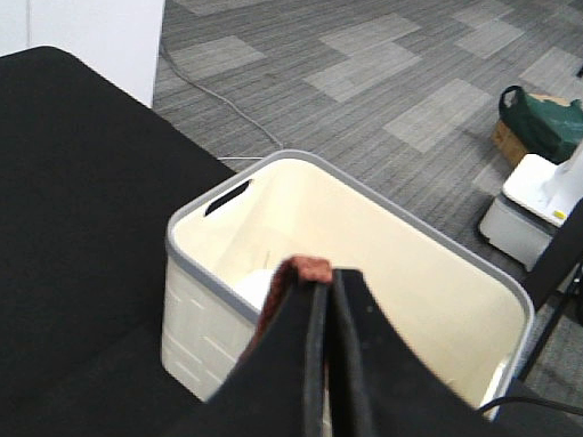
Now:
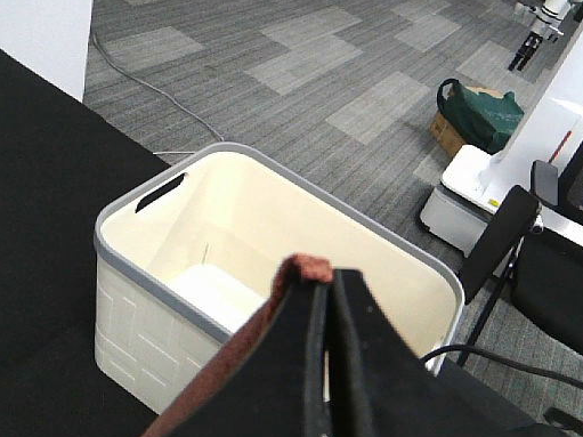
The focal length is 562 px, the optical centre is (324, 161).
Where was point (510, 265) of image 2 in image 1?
[576, 280]
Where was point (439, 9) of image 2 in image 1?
[502, 15]
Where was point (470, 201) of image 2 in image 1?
[533, 213]
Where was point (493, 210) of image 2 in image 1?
[558, 223]
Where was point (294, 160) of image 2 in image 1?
[351, 167]
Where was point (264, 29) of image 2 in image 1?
[323, 37]
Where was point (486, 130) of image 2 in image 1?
[551, 139]
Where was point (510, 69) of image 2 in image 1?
[579, 75]
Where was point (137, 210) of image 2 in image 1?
[205, 214]
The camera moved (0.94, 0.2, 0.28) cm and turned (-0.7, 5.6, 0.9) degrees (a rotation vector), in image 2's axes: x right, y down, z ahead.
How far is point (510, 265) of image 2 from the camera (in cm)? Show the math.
Match in image 1: (576, 280)
Lens distortion: small
Without the rotation = (576, 280) rotated by (0.7, -5.6, -0.9) degrees = (514, 265)
Shift in x = 514 - 510 = 4 px, too small to triangulate
Depth: about 157.0 cm
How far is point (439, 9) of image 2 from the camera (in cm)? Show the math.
Match in image 1: (502, 15)
Lens distortion: small
Without the rotation = (502, 15) rotated by (0.7, -5.6, -0.9) degrees = (441, 9)
Shift in x = 441 - 439 = 2 px, too small to triangulate
Depth: about 477.8 cm
